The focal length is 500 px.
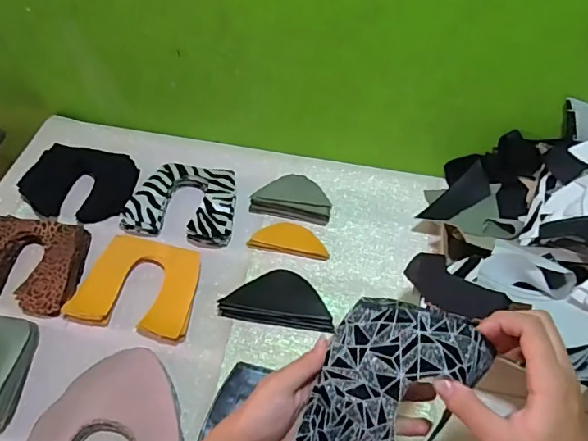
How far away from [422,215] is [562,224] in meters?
0.175

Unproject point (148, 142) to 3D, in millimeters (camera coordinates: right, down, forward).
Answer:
(-246, -133, 838)

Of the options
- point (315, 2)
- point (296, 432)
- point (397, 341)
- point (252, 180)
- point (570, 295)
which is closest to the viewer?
point (397, 341)

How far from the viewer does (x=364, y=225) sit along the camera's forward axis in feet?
2.438

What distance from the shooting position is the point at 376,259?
2.315ft

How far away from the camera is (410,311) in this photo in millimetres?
350

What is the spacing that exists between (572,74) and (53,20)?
727 mm

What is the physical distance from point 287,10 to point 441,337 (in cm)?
47.8

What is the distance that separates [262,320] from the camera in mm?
657

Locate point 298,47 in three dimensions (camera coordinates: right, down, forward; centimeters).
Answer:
(0.6, -24.3, 69.0)

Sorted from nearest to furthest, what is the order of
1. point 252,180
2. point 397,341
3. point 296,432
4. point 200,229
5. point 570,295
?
point 397,341, point 296,432, point 570,295, point 200,229, point 252,180

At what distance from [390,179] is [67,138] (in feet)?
1.773

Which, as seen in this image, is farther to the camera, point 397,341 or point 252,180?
point 252,180

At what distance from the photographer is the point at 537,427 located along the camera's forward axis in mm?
304

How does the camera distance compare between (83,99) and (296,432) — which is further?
(83,99)

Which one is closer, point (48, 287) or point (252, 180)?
point (48, 287)

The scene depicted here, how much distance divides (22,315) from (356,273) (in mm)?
445

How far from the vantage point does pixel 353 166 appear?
83.8 centimetres

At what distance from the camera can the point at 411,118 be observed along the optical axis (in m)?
0.734

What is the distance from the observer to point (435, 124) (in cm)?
72.8

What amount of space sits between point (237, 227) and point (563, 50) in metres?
0.487

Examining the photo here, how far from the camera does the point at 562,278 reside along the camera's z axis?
0.560 metres

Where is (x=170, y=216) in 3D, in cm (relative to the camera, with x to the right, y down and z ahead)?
(-18.6, -0.6, 75.1)
